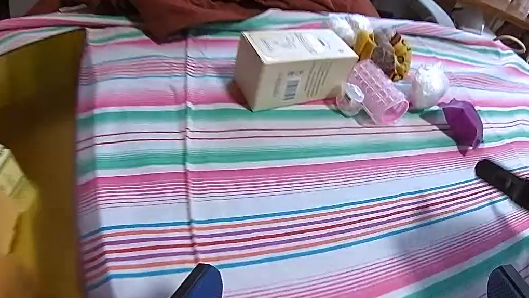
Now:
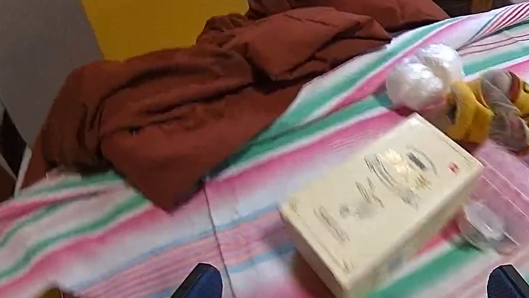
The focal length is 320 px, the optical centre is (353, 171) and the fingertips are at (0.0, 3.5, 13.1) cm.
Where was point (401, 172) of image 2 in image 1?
[311, 42]
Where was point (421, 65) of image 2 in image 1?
[345, 22]
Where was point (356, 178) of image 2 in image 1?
[287, 36]
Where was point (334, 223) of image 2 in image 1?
[268, 44]
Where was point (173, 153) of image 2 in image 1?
[183, 7]
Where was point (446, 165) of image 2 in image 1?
[337, 48]
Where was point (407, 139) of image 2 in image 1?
[320, 34]
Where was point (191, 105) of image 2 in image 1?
out of view
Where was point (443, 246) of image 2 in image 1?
[323, 106]
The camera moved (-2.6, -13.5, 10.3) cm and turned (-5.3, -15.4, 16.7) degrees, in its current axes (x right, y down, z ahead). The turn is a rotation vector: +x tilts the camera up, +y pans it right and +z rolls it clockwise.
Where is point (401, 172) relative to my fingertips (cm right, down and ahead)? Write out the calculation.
Match in image 1: (311, 42)
Lens distortion: too large to triangulate
Depth by eye ~ 15.8 cm
Right of the camera = (x - centre x) * depth / focal length = (401 - 353) * 15.8 / 320 = 2.4 cm
Down from the camera = (y - centre y) * depth / focal length = (172 - 171) * 15.8 / 320 = 0.0 cm
From the fingertips = (right, down, depth) - fingertips = (2.4, 0.0, 15.8) - (0.0, 3.5, 13.1) = (2.4, -3.5, 2.7) cm
Between the fingers? no
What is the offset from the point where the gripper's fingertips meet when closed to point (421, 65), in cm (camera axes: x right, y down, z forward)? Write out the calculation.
Match in image 1: (345, 22)
Lens distortion: too large to triangulate
Depth by eye ~ 23.6 cm
Right of the camera ~ 5.3 cm
Down from the camera ~ -8.3 cm
From the fingertips = (right, down, depth) - fingertips = (5.3, -8.3, 23.6) - (0.0, 3.5, 13.1) = (5.3, -11.8, 10.5) cm
Between the fingers? no
